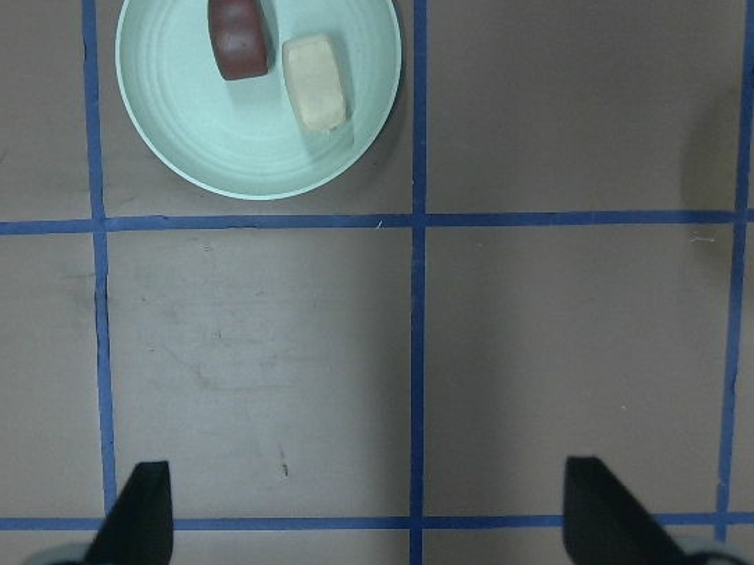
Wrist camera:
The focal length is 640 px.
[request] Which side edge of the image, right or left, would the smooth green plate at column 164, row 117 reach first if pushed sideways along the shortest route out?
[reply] left
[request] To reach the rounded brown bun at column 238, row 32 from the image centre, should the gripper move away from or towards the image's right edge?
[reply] away from
